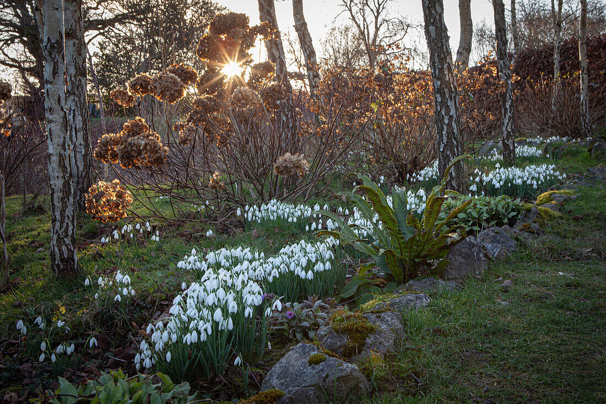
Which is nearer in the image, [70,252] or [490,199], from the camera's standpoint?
[70,252]

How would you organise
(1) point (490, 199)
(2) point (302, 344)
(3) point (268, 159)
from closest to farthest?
(2) point (302, 344)
(1) point (490, 199)
(3) point (268, 159)

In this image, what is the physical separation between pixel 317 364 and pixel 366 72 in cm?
681

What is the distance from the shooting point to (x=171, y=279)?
3891 mm

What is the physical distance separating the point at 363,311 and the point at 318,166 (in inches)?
158

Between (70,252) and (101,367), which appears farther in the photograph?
(70,252)

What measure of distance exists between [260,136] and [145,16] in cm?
1231

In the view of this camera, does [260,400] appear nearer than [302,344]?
Yes

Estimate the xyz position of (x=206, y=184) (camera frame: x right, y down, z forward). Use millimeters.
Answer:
(-1929, -341, 7289)

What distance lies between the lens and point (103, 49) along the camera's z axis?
1614 centimetres

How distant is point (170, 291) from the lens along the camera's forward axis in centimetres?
376

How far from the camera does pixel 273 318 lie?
9.52 ft

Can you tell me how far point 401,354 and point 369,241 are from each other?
1.77 m

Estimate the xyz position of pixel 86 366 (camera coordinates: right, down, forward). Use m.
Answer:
(-1.63, 1.23, 2.75)

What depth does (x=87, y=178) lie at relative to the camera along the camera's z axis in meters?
6.26

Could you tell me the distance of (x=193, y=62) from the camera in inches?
636

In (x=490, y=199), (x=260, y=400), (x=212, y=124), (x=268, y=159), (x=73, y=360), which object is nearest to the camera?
(x=260, y=400)

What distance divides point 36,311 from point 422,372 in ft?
11.6

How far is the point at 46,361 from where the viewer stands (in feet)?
9.49

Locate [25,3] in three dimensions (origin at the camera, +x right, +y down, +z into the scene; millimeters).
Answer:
(-9743, -6952, 12805)

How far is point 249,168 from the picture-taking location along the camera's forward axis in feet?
21.4

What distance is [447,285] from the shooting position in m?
3.15

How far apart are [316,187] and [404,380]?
611cm
